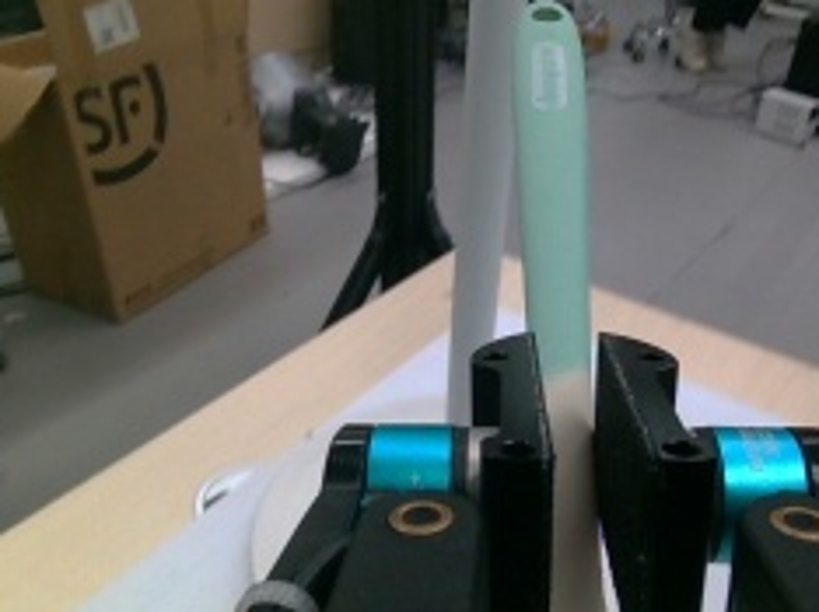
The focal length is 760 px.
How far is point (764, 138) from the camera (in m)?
3.036
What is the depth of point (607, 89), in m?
3.444
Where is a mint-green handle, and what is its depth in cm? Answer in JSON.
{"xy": [547, 43], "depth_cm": 14.0}
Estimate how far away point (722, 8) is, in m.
3.534
